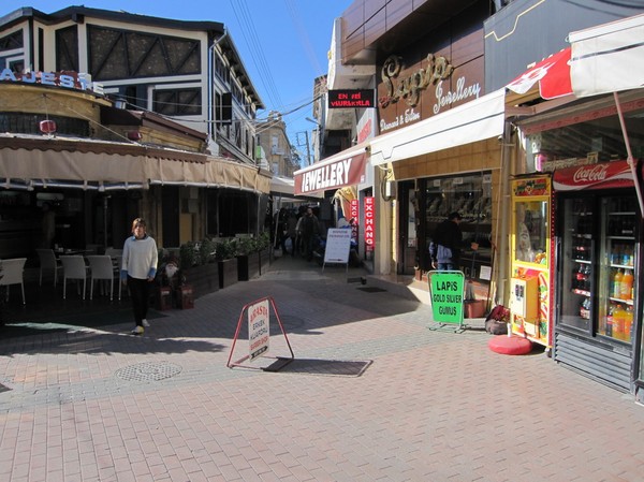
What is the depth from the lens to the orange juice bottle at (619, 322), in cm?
515.6
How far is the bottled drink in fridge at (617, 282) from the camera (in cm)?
519.9
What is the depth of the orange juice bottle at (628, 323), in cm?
506.2
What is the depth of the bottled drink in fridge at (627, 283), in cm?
509.4
